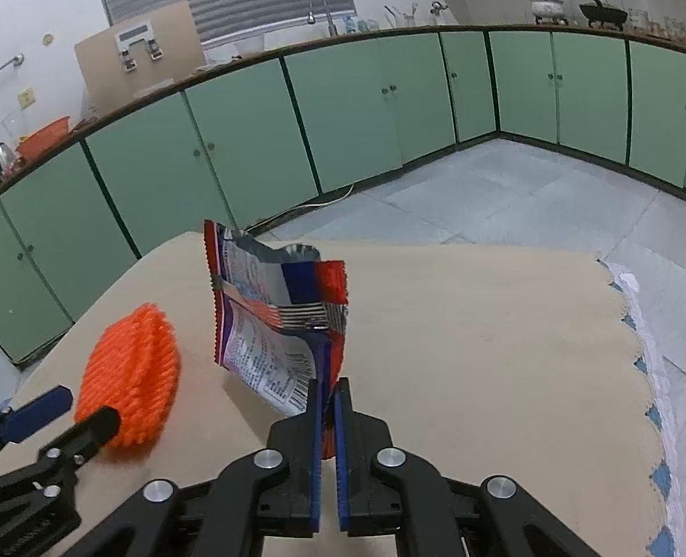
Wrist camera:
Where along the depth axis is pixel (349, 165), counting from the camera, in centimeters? 164.0 cm
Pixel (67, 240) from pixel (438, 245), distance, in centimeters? 144.3 cm
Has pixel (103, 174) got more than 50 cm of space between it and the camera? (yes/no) yes
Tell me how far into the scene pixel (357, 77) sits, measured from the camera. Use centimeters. 144.8 cm
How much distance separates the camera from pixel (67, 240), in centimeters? 111.0 cm
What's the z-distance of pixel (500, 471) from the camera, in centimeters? 13.8 cm
